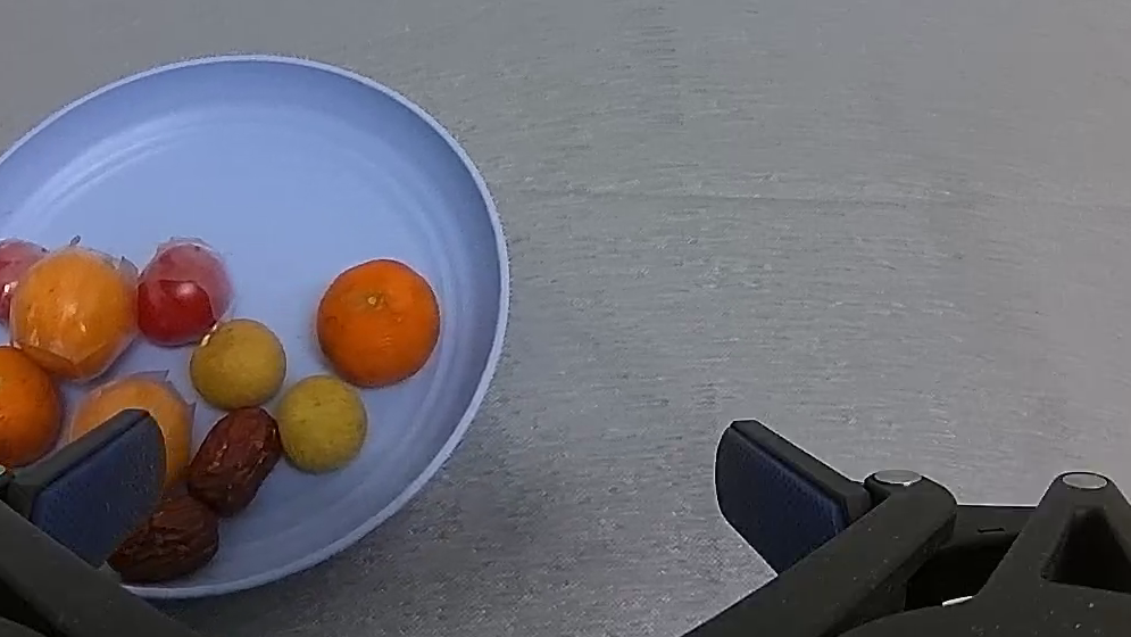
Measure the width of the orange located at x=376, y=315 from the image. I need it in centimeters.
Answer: 3.7 cm
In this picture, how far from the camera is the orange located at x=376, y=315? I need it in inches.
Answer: 9.4 in
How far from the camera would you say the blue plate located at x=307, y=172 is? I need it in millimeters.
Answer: 298 mm
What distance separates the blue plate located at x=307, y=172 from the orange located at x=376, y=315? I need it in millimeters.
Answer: 79 mm
